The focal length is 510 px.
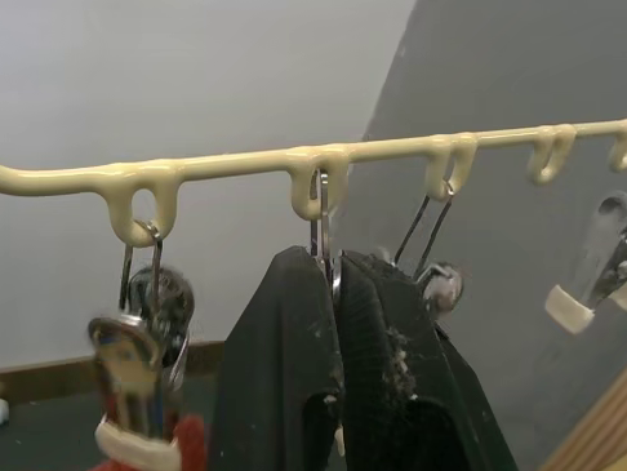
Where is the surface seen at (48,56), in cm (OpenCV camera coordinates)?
(-30.3, -20.5, 55.7)

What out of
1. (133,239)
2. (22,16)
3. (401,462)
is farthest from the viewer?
(22,16)

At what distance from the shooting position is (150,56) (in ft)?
2.013

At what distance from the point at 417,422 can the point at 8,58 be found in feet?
2.062

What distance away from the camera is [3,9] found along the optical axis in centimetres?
50.6

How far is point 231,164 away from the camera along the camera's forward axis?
108mm

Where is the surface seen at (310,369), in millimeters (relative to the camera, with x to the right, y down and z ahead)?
(-1, 17, 65)

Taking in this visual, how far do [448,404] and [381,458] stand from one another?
0.011 metres

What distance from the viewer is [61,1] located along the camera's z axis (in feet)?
1.740

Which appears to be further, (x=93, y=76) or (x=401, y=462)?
(x=93, y=76)

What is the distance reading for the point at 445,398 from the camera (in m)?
0.064

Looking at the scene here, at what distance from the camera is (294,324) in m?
0.072

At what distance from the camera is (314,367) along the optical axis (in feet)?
0.215

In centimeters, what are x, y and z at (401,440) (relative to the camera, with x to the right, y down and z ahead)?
(1.1, 2.6, 6.4)

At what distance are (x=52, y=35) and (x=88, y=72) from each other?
0.057 meters

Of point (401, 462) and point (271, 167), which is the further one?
point (271, 167)

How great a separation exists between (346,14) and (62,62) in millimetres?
394

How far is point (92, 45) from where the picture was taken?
22.57 inches

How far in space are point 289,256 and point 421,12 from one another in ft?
2.639

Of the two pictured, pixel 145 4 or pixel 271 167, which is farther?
pixel 145 4

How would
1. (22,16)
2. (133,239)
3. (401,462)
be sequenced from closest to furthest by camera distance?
1. (401,462)
2. (133,239)
3. (22,16)

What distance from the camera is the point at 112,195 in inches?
3.88

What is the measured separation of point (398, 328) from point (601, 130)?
0.401 feet
